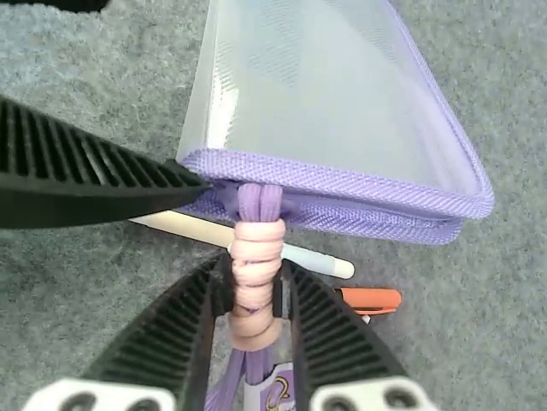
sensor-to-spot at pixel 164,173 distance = 4.1 inches
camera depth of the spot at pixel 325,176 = 5.1 inches
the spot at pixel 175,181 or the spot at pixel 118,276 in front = The spot at pixel 175,181
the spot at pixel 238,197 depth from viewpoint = 4.6 inches
